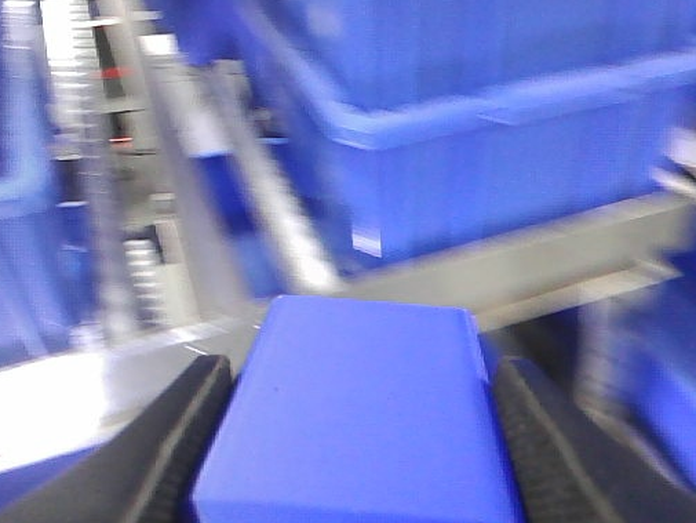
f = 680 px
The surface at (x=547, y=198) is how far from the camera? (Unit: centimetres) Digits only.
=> 65.0
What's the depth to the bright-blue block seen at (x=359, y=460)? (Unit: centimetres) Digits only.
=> 9.3
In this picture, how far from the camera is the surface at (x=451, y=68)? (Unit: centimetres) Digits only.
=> 54.5
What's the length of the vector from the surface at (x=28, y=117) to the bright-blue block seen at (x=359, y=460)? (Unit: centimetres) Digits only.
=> 51.0
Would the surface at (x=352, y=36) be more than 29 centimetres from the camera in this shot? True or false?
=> true
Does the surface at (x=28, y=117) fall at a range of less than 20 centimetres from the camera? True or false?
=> false
